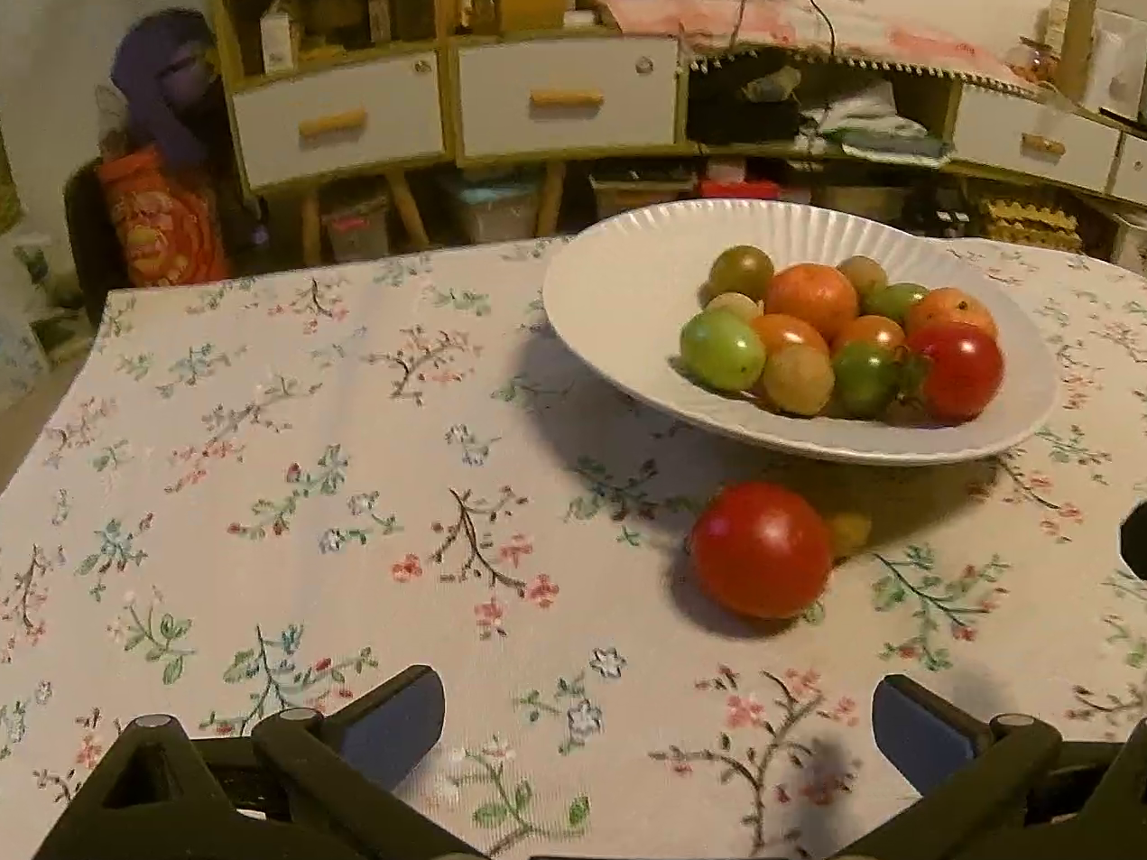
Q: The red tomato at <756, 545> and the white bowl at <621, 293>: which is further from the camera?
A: The white bowl
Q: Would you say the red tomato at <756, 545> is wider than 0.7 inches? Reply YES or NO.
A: YES
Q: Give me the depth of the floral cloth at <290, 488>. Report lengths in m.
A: 0.221 meters
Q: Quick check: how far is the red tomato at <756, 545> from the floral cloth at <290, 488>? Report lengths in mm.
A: 169 millimeters
